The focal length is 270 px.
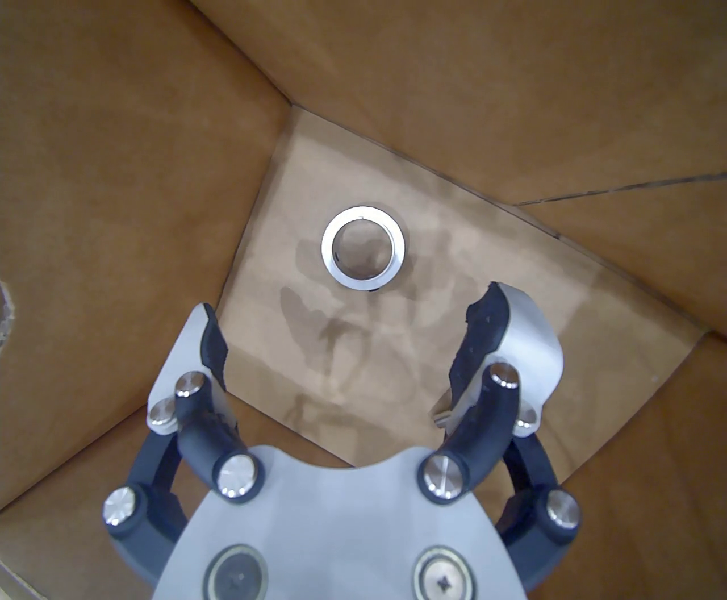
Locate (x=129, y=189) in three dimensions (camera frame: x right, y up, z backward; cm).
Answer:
(-8.1, 3.8, -9.5)

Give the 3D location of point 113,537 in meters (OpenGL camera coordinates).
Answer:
(-0.055, -0.057, -0.057)

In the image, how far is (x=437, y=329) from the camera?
173mm

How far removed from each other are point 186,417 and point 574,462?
245 mm

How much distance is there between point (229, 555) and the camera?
0.154 feet

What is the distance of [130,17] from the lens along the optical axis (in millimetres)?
66

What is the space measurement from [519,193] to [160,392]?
0.16 meters

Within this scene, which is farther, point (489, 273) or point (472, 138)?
point (489, 273)

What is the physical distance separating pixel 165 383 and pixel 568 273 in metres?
0.20

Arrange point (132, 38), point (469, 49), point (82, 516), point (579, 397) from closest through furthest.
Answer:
point (469, 49) < point (132, 38) < point (82, 516) < point (579, 397)

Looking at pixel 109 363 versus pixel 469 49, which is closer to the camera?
pixel 469 49

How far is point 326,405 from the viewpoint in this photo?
206 millimetres

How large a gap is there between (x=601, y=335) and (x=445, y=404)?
10.7 centimetres

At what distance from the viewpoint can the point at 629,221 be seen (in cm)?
8.1

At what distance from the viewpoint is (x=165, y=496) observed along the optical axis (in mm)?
71

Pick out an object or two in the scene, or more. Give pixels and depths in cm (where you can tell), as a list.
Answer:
- box floor (598, 349): 15.5 cm
- silver metal ring (364, 247)

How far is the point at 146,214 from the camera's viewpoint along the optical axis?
108mm

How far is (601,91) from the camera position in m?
0.04
